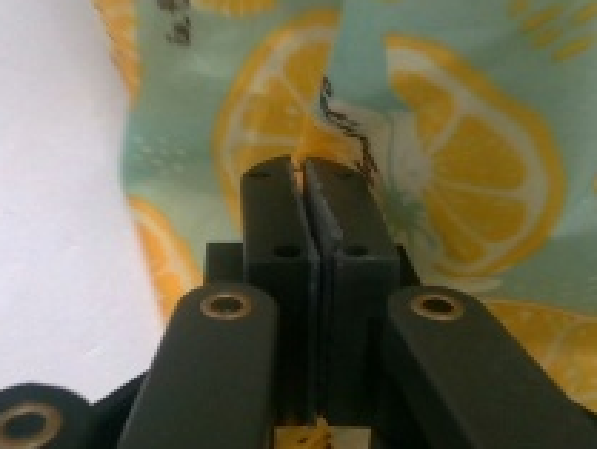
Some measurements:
What depth would a depth sensor at the camera report for the surface at (269, 30)? Round it. Answer in a sentence.
Answer:
The distance between the lens and the surface at (269, 30) is 15 cm.
Say the depth of the surface at (61, 278). Round it. Tell me briefly.
Answer:
The camera depth at the surface at (61, 278) is 13 cm.
Is the distance from the camera to the surface at (404, 344) greater than the distance to the surface at (29, 21)?
Answer:
nope
